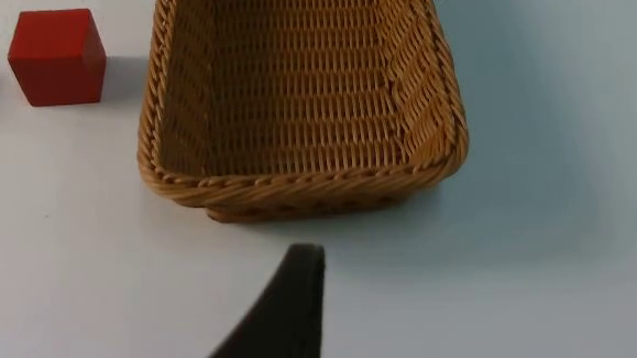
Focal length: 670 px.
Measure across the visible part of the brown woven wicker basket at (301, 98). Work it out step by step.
True size ~ 19.8 cm
Opposite edges: (150, 62), (450, 56)
Size in the image = sqrt((450 - 150)**2 + (62 - 56)**2) = 300 px
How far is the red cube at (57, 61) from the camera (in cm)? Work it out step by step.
True size ~ 6.8 cm
Opposite edges: (54, 11), (60, 104)
Size in the image = sqrt((60 - 54)**2 + (104 - 11)**2) = 93 px
Distance from the camera = focal length * true size / size in the image = 670 * 6.8 / 93 = 49.0 cm
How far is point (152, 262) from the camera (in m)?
0.421
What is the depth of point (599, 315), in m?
0.408
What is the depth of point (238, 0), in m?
0.576
